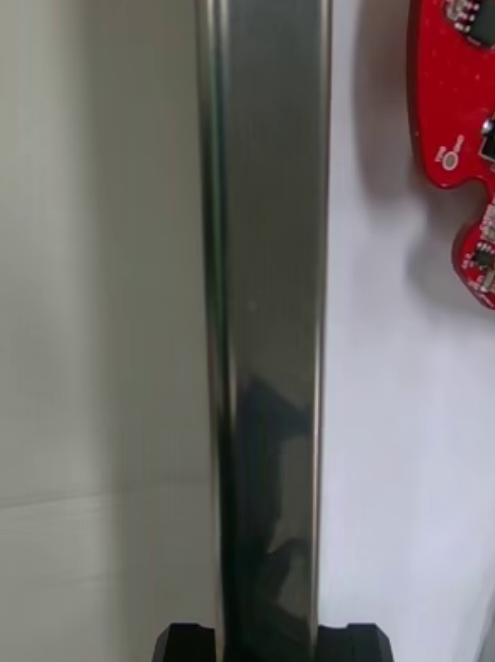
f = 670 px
The estimated depth of the spot at (371, 45) from the camera is 10.7 centimeters.
Between the spot at (56, 0) and the spot at (456, 344), the one that comes first in depth is the spot at (56, 0).
A string stretched from the spot at (456, 344) to the spot at (165, 155) would measure 6.7 centimeters.
distance from the spot at (371, 45) to the spot at (487, 472) is roughly 9.1 centimeters
The camera sees the spot at (165, 155) at a depth of 10.6 centimeters.
The distance from the spot at (431, 569) to the spot at (56, 0) is 13.3 centimeters.
